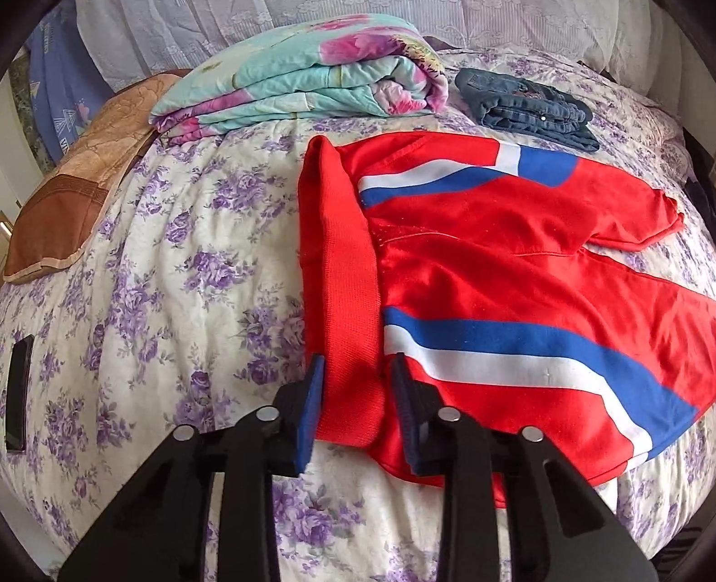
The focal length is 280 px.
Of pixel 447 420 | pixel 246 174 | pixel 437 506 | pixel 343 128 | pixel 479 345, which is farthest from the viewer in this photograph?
pixel 343 128

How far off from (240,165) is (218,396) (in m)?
0.239

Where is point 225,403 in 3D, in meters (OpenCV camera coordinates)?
(-0.074, 0.063, 0.134)

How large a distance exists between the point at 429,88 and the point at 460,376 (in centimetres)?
34.3

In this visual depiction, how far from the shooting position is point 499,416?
4.74 inches

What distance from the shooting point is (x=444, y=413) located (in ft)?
0.256

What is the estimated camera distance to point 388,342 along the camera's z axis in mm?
145

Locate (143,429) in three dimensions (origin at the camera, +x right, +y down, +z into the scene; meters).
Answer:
(-0.138, 0.089, 0.123)

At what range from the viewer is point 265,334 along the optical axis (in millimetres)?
162

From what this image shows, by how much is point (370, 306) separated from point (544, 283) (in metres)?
0.114

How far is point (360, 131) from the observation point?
0.291 m

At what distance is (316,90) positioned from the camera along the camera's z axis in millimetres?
295

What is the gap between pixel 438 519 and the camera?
0.100 m

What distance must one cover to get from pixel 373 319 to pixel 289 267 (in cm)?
7.6

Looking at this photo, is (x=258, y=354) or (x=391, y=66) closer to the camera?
(x=258, y=354)

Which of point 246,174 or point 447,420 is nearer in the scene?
point 447,420

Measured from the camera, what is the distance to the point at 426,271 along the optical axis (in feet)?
0.549

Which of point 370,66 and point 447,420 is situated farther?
point 370,66

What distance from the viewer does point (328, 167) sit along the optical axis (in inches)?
7.96

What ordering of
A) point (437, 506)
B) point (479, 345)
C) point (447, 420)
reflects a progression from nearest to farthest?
point (447, 420), point (437, 506), point (479, 345)

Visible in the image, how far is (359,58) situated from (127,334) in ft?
1.240

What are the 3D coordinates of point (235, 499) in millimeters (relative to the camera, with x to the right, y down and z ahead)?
(-27, 46, 45)

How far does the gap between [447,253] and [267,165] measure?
204 mm
